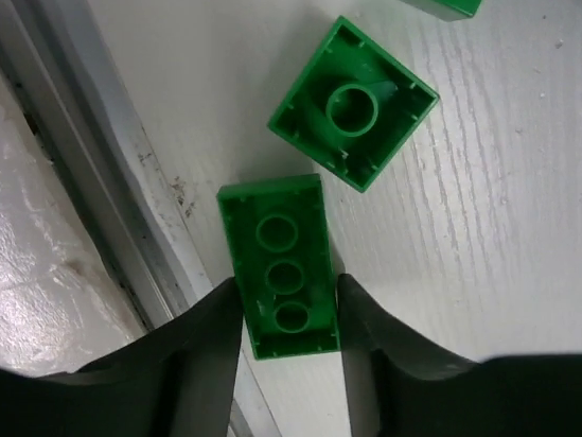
I'd like the distance from the camera to pixel (104, 366). Use cm. Somewhere near 7.4 cm.
how much deeper in the frame is pixel (60, 335) than pixel (9, 3)
Use cm. 4.1 cm, approximately.
How far away does pixel (323, 93) sit from the point where this was shot? Use cm. 11.1 cm or so.
What's the z-distance of pixel (492, 114) from the camera? Use cm. About 12.7 cm.
What's the camera's distance to pixel (57, 208)? Use cm. 14.3 cm or so.
Please tell me the depth of pixel (62, 160) as seen from the camera. Use cm. About 13.8 cm from the camera.
